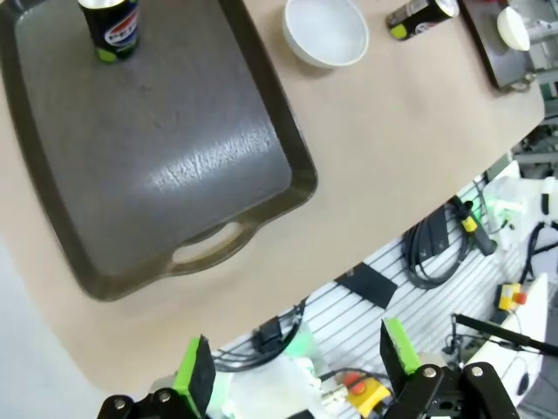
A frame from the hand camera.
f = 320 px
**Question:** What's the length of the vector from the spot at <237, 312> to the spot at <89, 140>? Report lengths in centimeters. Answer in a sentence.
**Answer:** It's about 25.9 cm.

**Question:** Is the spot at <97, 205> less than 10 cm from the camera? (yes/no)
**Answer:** No.

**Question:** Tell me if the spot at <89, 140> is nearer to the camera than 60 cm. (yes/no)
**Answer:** Yes.

